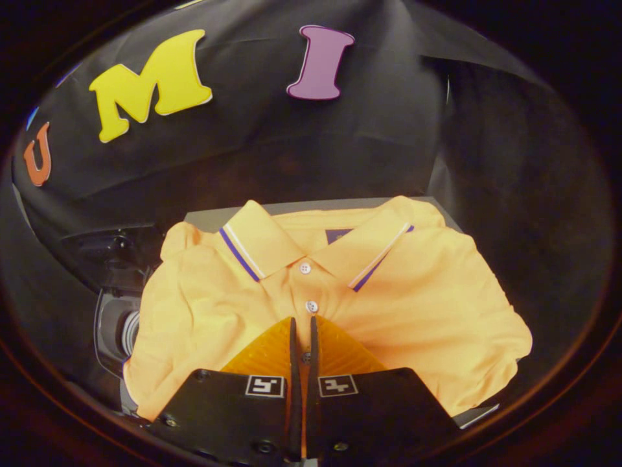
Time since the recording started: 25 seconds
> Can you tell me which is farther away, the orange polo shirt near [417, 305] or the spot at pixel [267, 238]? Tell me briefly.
Farther: the spot at pixel [267, 238]
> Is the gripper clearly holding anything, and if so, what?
Nothing clearly held
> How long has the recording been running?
25 seconds
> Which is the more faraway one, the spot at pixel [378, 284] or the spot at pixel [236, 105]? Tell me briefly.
My answer is the spot at pixel [236, 105].
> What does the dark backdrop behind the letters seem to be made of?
Black fabric
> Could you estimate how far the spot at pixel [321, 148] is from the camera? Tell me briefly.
Around 55.6 centimetres.
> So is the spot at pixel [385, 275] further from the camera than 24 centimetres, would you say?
No
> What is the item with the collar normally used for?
It is worn as clothing on the upper body.
